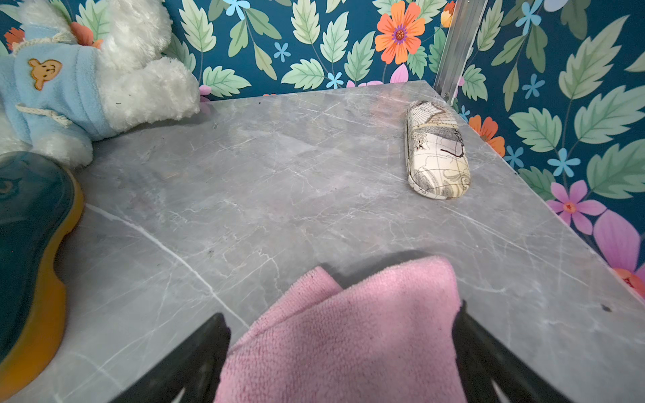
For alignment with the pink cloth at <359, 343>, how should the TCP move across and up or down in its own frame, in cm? right: 1.5 cm, down: 3.9 cm
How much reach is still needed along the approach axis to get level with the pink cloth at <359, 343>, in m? 0.018 m
